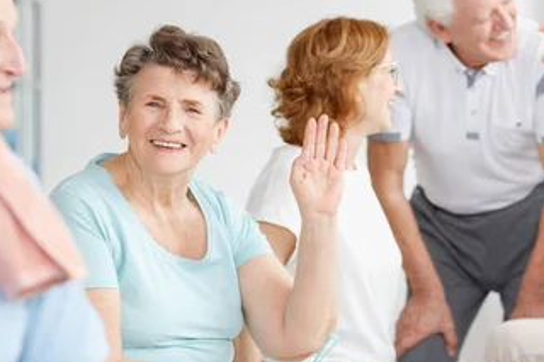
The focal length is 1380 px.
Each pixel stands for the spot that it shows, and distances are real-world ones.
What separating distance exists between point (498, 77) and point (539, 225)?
1.26 ft

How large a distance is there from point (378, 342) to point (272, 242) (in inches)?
11.8

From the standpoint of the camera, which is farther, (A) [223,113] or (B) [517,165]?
(B) [517,165]

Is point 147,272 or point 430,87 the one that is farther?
point 430,87

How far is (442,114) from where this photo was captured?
3.45m

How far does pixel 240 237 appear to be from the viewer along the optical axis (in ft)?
7.51

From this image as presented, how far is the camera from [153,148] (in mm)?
2224

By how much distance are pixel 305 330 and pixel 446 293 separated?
1394 millimetres

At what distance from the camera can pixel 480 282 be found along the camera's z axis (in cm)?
354

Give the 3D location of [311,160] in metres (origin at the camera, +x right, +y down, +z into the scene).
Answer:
(0.06, -0.03, 2.19)

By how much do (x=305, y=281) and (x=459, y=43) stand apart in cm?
141

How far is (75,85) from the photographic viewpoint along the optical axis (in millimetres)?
5681

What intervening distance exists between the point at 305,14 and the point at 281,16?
0.10 metres

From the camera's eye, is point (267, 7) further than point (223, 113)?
Yes

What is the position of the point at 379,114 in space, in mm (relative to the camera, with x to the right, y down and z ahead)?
(217, -133, 2775)

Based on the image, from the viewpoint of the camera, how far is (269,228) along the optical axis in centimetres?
257

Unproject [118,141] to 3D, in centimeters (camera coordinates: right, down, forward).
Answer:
(-64, -16, 573)

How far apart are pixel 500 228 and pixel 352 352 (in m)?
0.98

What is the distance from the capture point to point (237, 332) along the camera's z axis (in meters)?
2.25

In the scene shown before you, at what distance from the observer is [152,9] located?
571 cm

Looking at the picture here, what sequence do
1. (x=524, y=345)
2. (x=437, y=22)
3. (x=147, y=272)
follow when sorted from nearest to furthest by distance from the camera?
1. (x=147, y=272)
2. (x=524, y=345)
3. (x=437, y=22)

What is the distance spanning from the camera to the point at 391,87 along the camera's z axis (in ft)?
9.22

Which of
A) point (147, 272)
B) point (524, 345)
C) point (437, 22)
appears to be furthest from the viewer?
point (437, 22)
